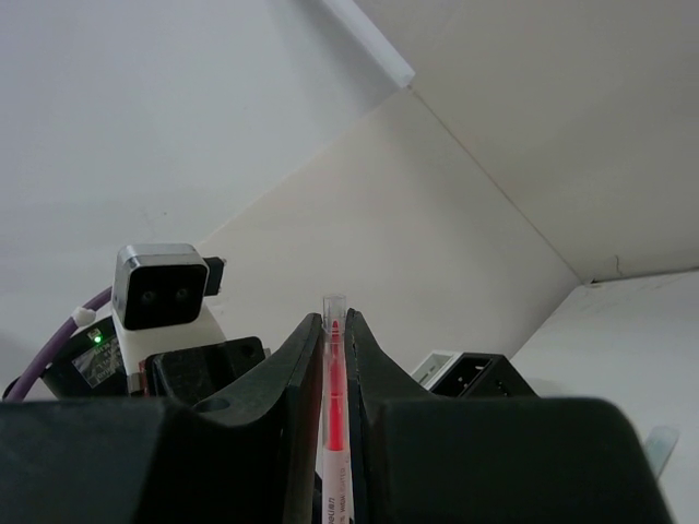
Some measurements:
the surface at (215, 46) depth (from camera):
85.7 cm.
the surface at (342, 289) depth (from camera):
82.1 cm.
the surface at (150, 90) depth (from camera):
81.8 cm.
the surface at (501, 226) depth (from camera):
90.8 cm.
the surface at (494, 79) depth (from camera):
74.0 cm.
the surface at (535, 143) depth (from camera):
76.5 cm.
